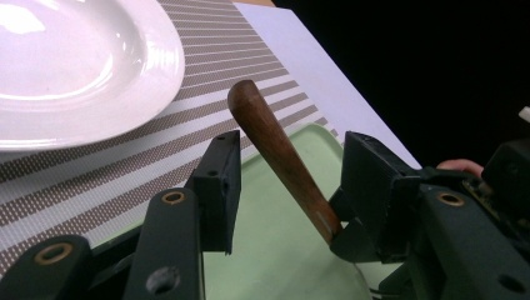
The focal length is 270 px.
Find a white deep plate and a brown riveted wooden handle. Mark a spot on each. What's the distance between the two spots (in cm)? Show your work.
White deep plate: at (76, 69), depth ~ 19.6 cm
Brown riveted wooden handle: at (275, 150), depth ~ 10.3 cm
Difference in the image plane ~ 15.3 cm
Depth difference = 19.6 - 10.3 = 9.3 cm
Total distance = sqrt(difference in the image plane**2 + depth difference**2) = sqrt(15.3**2 + 9.3**2) = 17.9 cm
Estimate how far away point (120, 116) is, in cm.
16.9
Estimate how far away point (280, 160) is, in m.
0.10
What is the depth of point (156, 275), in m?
0.05
